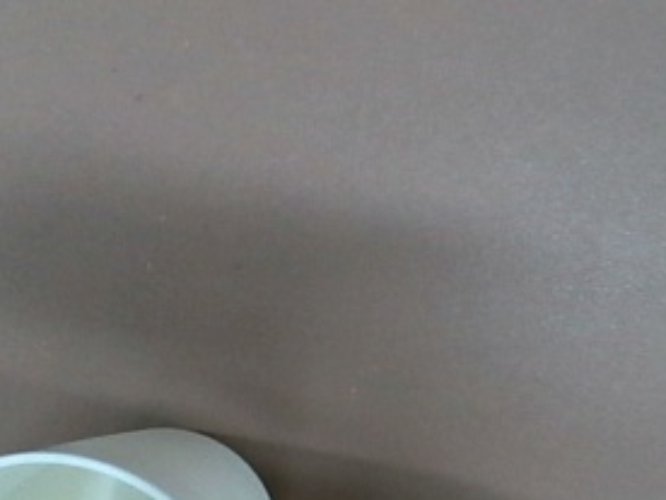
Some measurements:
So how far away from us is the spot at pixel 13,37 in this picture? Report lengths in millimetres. About 240 millimetres.
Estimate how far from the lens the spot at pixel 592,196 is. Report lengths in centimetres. About 22.5 centimetres.
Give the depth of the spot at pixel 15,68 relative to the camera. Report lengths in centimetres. About 24.0 centimetres.
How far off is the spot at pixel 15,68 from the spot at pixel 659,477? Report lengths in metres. About 0.189 metres.
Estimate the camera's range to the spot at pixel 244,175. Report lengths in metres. About 0.233 metres.
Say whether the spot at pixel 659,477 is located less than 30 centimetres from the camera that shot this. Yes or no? Yes.
